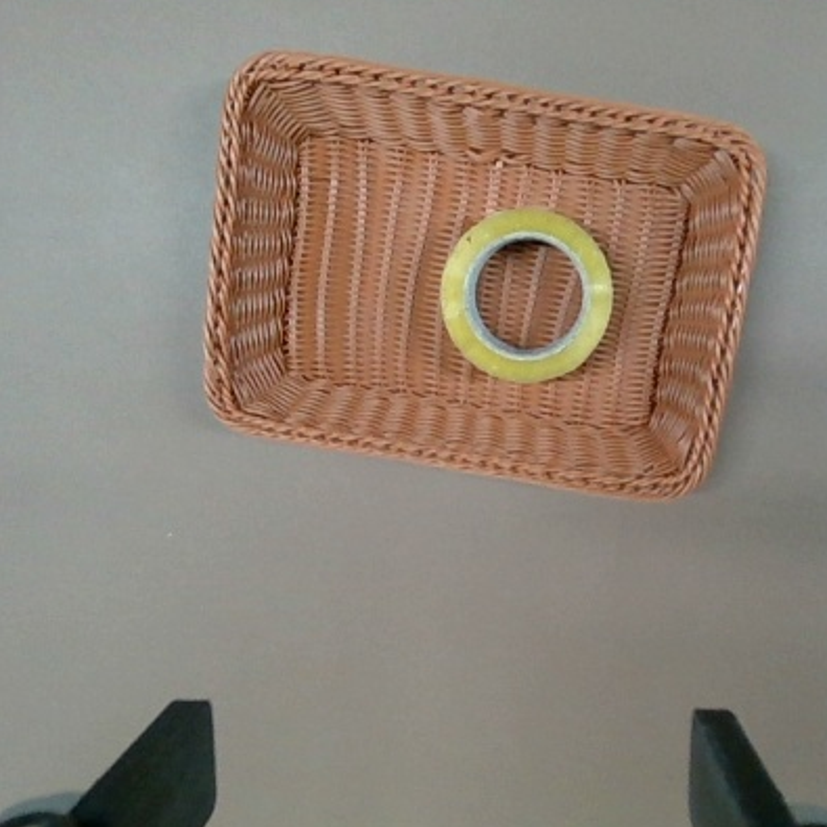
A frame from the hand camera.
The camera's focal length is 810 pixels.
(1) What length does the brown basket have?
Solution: My estimate is 0.344 m.
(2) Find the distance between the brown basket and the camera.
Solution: 0.552 m.
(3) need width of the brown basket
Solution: Close to 0.245 m.
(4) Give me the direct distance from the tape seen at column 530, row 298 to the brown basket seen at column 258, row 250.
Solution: Straight line: 0.190 m.
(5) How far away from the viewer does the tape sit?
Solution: Estimated at 0.580 m.
